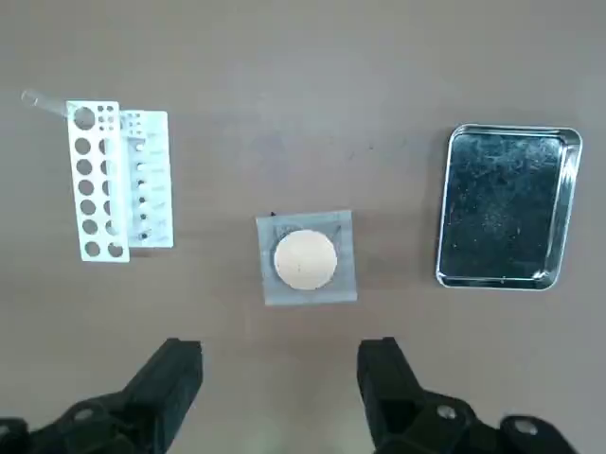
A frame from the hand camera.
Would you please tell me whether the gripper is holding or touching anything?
The gripper's jaws are open and aren't holding or touching anything.
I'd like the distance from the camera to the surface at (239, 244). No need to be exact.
61 cm
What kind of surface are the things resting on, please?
A plain, brownish-grey flat surface.
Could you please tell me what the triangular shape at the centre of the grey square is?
The shape at the centre of the grey square is actually round, not triangular.
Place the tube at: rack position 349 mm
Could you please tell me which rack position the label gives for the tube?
349 mm
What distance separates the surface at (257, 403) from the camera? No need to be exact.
67 cm
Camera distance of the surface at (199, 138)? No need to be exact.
58 cm
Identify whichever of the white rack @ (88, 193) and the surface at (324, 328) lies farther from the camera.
The surface at (324, 328)
